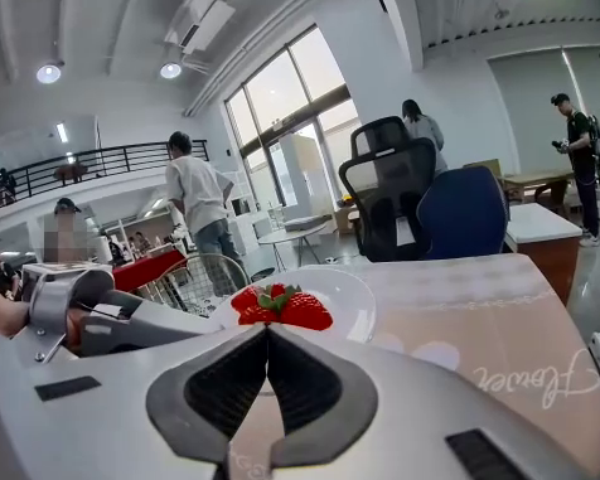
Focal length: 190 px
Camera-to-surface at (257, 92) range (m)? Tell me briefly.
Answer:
The surface at (257, 92) is at a depth of 4.15 meters.
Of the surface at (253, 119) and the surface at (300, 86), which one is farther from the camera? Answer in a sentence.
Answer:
Of the pair the surface at (300, 86) and the surface at (253, 119), the one farther out is the surface at (253, 119).
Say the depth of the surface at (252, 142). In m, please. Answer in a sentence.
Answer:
From the lens, the surface at (252, 142) is about 4.75 meters away.
